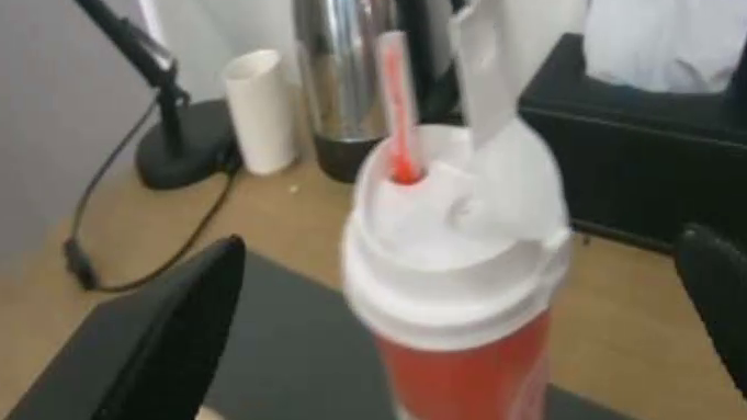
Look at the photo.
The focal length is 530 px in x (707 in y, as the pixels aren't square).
What's the grasp width for the cup at (255, 78)? 2.7 inches
